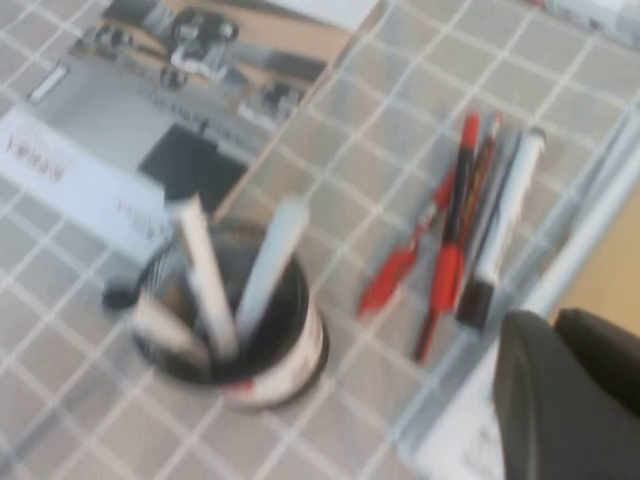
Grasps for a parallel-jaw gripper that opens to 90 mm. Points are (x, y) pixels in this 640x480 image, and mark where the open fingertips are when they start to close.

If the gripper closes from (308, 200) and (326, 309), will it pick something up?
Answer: No

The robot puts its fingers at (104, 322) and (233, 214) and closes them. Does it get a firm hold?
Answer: Yes

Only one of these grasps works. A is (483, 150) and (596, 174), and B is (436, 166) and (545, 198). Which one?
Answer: B

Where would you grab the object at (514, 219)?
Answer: [[425, 230], [528, 249]]

